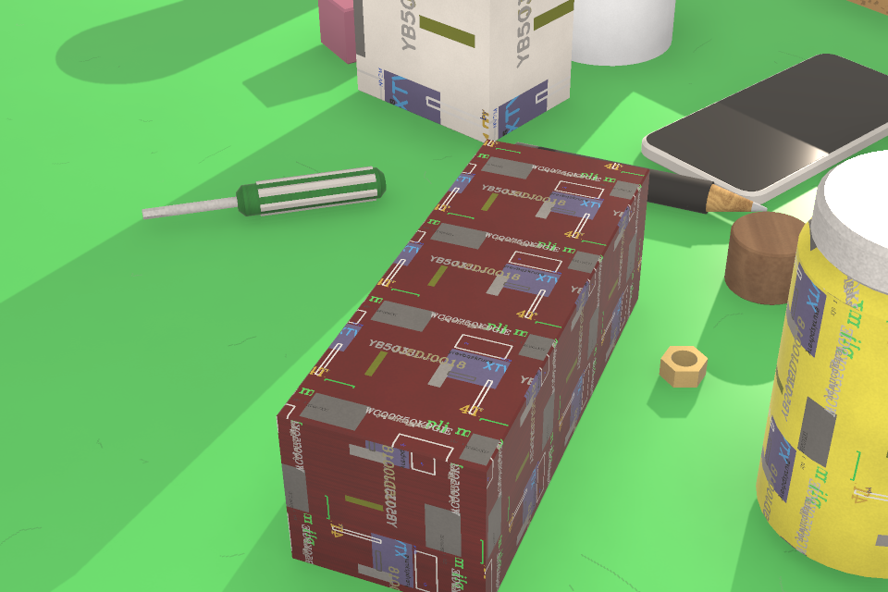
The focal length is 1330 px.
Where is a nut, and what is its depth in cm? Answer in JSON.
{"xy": [683, 366], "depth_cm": 51.8}
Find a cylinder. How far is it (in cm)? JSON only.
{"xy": [762, 256], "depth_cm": 55.0}
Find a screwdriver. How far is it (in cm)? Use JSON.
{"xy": [290, 194], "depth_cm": 61.9}
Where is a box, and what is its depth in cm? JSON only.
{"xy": [464, 374], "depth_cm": 42.6}
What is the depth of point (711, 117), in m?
0.683
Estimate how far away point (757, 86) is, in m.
0.710
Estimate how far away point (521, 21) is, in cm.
65.7
